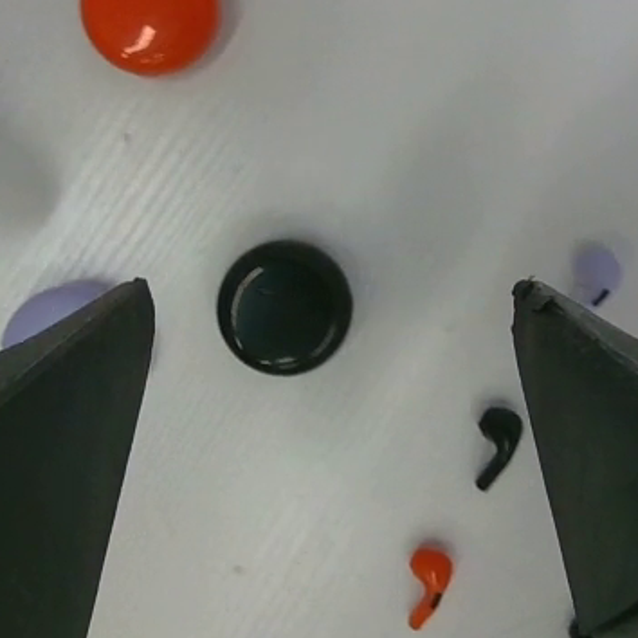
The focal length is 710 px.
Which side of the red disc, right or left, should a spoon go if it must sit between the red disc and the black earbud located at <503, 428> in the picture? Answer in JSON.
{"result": "right"}

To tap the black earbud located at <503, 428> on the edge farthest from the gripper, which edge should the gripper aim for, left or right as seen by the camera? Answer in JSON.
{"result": "right"}

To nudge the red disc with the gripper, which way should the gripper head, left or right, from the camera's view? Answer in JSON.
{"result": "left"}

